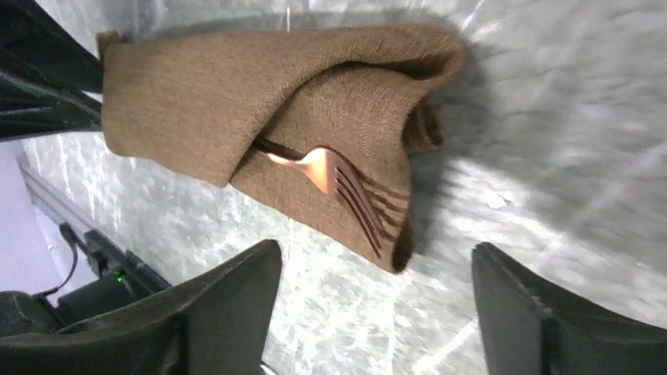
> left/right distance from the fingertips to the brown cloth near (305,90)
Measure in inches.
1.1 in to the left to line up with the brown cloth near (305,90).
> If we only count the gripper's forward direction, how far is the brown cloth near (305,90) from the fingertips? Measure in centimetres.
5.7 cm ahead.
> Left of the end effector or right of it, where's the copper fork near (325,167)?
Left, as far as I can tell.
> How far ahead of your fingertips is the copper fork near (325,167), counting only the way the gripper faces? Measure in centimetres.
The copper fork near (325,167) is 5.1 cm ahead.
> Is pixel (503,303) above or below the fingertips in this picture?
Pixel (503,303) appears below the fingertips in the picture.
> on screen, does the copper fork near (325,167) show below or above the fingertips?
The copper fork near (325,167) appears above the fingertips in the picture.
